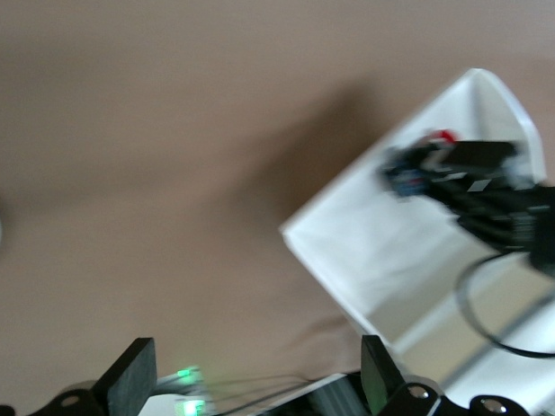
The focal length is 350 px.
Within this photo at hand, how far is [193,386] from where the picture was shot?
26.13 inches

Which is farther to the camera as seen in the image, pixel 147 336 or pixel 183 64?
pixel 147 336

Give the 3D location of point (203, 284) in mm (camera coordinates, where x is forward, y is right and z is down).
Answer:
(547, -116, 120)

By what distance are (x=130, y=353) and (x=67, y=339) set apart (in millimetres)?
468

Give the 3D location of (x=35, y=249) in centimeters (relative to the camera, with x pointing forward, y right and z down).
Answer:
(42.0, -29.1, 5.0)

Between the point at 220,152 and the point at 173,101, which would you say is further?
the point at 220,152

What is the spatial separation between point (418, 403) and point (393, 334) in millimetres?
375

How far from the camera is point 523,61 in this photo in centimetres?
55.0

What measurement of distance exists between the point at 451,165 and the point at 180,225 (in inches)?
13.34

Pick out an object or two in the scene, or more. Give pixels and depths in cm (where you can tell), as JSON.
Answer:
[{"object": "drawer", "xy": [369, 254]}, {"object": "button", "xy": [444, 136], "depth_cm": 37.6}]

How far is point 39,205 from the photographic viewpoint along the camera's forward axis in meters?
0.396

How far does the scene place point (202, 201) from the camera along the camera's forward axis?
47.0 cm

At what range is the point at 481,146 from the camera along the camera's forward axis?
1.054 ft

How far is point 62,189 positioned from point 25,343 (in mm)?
251

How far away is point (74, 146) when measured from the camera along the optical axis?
37.8 centimetres

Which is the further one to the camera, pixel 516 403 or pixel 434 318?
pixel 434 318

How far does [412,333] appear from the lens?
1.401 ft

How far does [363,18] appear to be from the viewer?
16.56 inches
